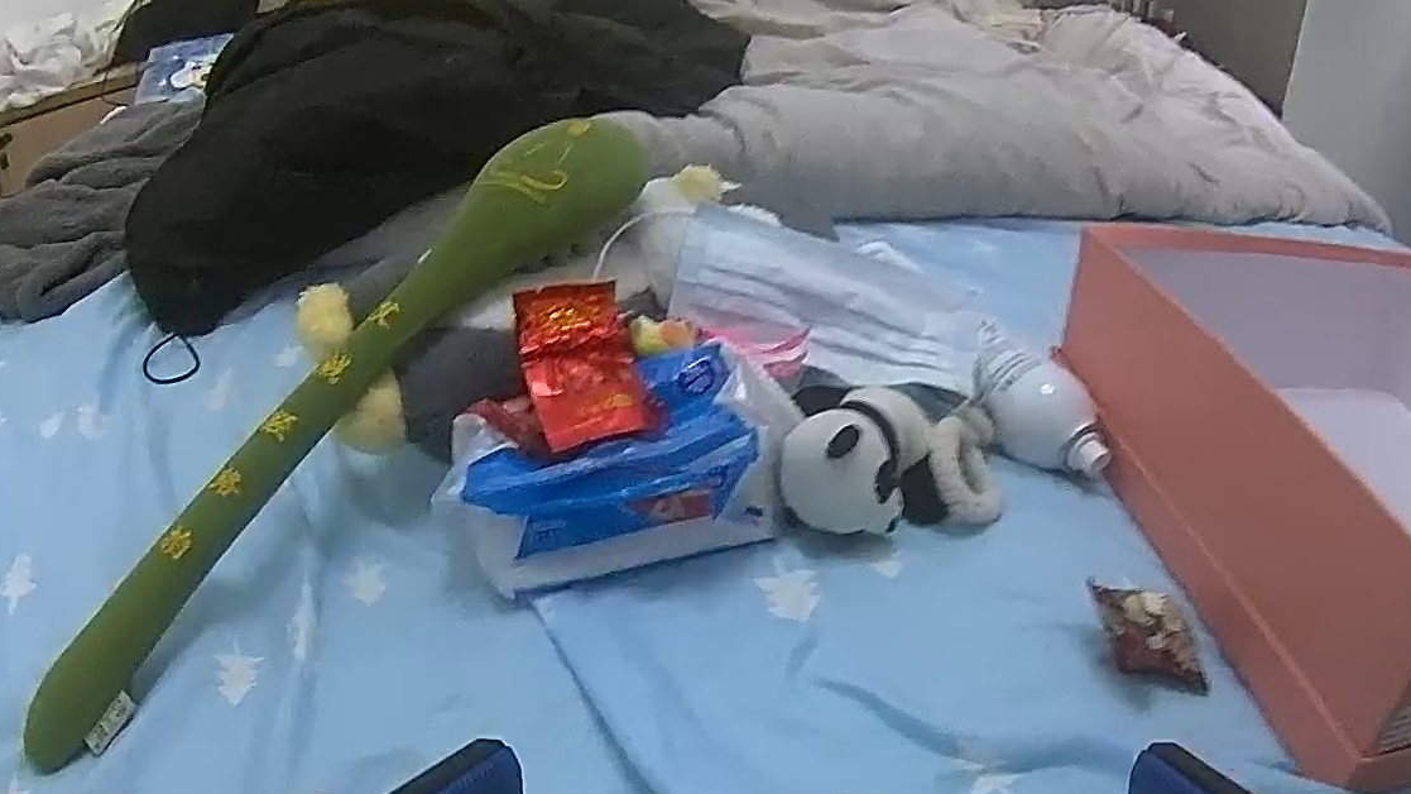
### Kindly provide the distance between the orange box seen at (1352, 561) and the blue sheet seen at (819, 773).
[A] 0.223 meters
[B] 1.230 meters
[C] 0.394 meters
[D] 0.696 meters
A

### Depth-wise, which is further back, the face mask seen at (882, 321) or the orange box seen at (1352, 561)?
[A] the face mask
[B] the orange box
A

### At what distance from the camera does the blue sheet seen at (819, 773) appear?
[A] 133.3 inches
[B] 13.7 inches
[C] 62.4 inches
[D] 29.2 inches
B

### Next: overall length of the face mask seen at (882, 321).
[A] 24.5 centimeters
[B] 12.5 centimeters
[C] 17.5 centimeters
C

